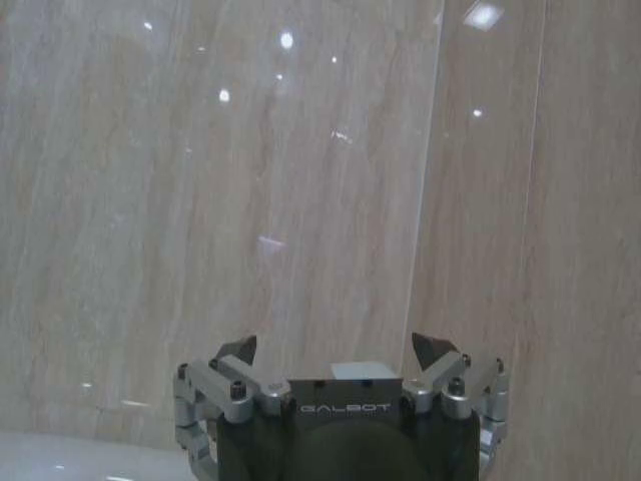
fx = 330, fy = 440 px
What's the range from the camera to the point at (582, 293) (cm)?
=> 27.7 centimetres
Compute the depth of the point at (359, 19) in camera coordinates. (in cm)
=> 61.1 centimetres
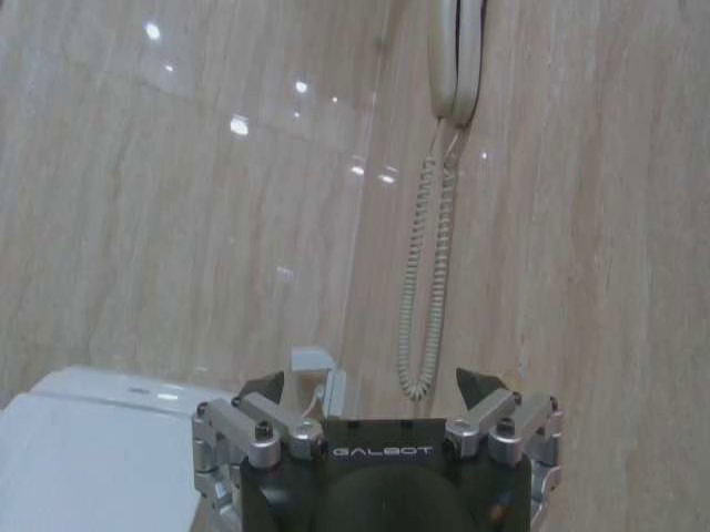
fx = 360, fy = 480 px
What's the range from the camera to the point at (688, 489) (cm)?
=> 16.8 centimetres
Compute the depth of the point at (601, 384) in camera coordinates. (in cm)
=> 22.2 centimetres
